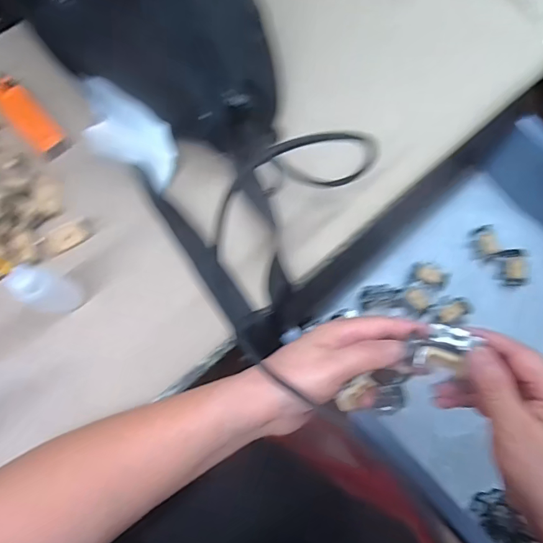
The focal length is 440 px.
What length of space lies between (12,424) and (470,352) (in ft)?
1.080

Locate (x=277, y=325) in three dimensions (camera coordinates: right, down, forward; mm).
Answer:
(5, 45, 347)

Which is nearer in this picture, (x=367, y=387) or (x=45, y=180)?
(x=367, y=387)

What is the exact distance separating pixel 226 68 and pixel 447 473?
507mm

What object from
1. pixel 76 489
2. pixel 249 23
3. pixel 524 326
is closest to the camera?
pixel 76 489

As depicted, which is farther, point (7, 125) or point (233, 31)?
point (7, 125)

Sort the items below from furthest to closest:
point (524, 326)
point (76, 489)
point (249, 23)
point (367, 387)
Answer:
1. point (524, 326)
2. point (249, 23)
3. point (367, 387)
4. point (76, 489)

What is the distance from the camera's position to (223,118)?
330 mm

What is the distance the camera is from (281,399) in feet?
0.934

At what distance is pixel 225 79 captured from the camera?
32.7 cm

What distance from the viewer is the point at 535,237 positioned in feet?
1.978

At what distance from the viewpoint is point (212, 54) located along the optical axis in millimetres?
323

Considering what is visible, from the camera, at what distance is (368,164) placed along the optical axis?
314 millimetres

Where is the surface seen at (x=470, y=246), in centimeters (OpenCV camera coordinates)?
(28.7, -3.2, 62.4)

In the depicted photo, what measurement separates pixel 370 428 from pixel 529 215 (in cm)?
38.2

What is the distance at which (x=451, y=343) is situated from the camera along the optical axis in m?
0.283

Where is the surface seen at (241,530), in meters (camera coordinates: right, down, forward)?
(-0.029, 0.261, 0.425)

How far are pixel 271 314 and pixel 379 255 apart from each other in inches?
12.84

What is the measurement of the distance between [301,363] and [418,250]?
395mm

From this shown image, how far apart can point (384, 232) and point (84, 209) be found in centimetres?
41.8

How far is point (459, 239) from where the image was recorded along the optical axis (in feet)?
2.052

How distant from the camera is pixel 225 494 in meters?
0.431
